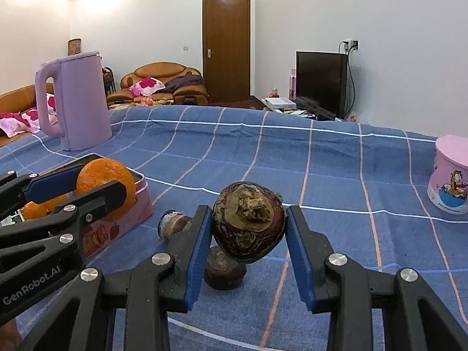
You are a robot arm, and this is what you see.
Q1. Tracing a straight line with your finger from the lilac kettle toward the dark brown fruit at pixel (249,222), do you move left or right?
A1. Right.

Q2. In the picture, if the dark brown fruit at pixel (249,222) slid a little to the right, would the sideways gap between the dark brown fruit at pixel (249,222) and the lilac kettle widen?
A2. Yes.

Q3. Suppose a leash fixed at the camera lets a toy go as far as the dark brown fruit at pixel (249,222) at most. Could the toy get to the lilac kettle?
A3. No.

Q4. In a depth visualization where nearer surfaces are drawn brighter, which would appear brighter, the lilac kettle or the dark brown fruit at pixel (249,222)?
A4. The dark brown fruit.

